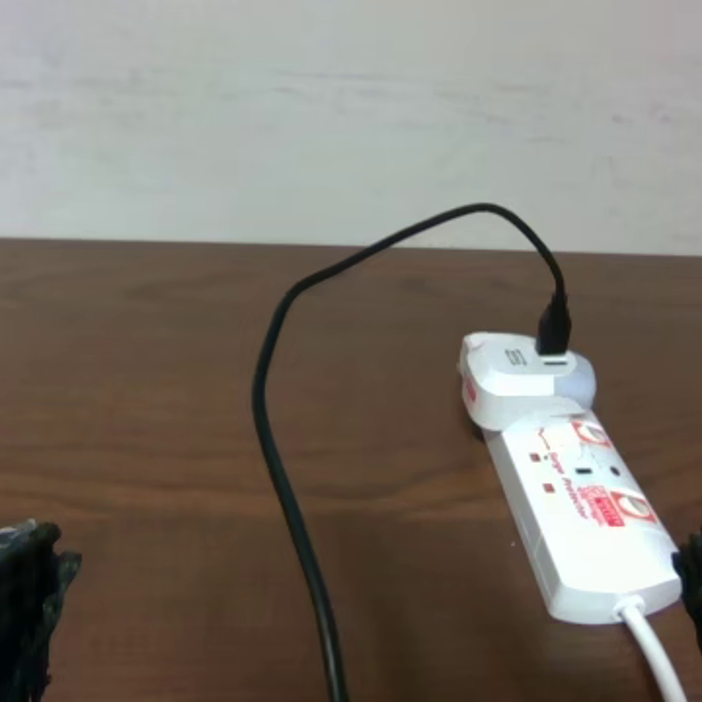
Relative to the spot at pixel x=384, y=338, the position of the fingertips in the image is lower.
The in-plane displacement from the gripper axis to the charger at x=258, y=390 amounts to 6 centimetres left and 12 centimetres down.
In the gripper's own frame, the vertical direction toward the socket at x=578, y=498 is down.
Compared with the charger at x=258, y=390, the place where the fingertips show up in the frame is lower.
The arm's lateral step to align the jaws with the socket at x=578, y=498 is 10 centimetres right.
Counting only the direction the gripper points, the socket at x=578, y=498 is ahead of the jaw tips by 17 centimetres.
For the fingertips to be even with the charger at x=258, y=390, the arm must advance 28 centimetres.
